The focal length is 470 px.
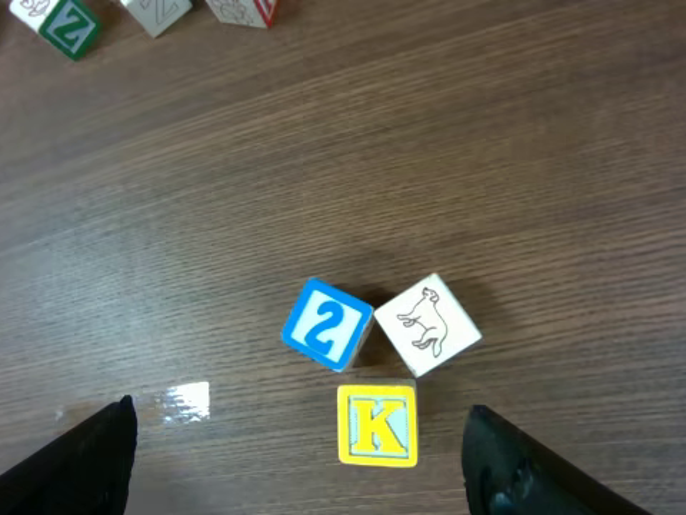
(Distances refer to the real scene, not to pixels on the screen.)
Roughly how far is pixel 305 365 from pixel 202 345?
53 mm

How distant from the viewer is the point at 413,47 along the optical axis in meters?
0.233

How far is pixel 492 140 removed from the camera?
0.218m

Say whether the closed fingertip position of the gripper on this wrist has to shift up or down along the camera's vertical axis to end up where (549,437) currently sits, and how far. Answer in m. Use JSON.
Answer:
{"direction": "down", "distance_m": 0.037}

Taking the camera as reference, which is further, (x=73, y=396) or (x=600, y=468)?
(x=73, y=396)

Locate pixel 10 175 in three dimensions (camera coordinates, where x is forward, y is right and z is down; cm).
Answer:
(26.3, -20.3, -5.0)

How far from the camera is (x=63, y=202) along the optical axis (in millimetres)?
253

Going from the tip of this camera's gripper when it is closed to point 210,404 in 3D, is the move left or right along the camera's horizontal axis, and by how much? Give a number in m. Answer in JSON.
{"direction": "left", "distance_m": 0.055}

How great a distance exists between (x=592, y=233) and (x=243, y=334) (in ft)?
0.527

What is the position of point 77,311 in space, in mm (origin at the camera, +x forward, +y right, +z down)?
(239, -145, 29)

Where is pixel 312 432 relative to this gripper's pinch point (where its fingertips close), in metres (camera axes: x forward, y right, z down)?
(0.115, -0.005, 0.044)

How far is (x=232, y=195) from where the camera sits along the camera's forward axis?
23.5 centimetres

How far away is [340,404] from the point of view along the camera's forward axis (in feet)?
0.581

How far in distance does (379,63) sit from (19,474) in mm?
225

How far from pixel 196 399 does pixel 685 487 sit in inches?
7.94

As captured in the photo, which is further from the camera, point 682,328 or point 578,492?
point 682,328

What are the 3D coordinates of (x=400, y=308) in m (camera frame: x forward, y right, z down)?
(0.182, 0.022, 0.020)

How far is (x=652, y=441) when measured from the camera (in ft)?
0.617

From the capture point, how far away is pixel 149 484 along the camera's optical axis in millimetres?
217

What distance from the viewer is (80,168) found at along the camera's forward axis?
0.836ft

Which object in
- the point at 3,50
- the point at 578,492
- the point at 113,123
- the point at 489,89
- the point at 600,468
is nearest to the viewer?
the point at 578,492

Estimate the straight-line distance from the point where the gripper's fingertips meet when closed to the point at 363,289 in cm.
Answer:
12.4

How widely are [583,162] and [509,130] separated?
0.111 ft

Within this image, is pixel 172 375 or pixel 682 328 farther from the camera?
pixel 172 375

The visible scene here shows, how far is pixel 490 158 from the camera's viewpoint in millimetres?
217

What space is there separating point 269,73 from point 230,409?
0.568 ft

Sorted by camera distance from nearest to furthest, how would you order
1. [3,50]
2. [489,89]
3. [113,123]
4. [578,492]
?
1. [578,492]
2. [489,89]
3. [113,123]
4. [3,50]
